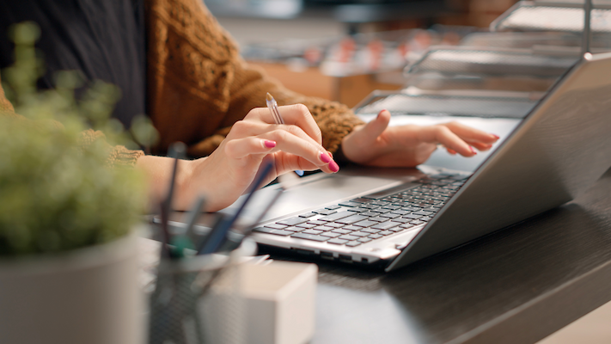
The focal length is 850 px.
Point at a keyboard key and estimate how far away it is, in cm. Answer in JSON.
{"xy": [272, 231], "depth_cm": 76.6}
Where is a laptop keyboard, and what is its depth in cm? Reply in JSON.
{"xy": [371, 213], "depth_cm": 81.8}
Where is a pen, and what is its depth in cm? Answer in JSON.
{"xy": [278, 118], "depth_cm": 88.3}
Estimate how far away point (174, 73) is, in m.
1.229
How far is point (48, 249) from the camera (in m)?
0.492
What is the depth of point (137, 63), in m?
1.195
